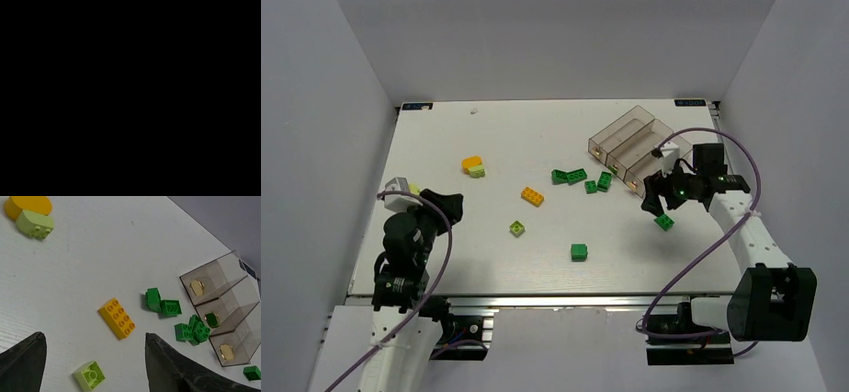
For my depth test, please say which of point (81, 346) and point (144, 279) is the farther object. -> point (144, 279)
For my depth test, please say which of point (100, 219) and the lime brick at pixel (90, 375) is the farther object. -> point (100, 219)
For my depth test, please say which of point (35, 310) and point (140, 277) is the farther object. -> point (140, 277)
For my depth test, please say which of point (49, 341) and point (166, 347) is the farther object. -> point (49, 341)
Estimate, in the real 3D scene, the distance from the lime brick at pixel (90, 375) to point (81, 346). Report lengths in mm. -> 46
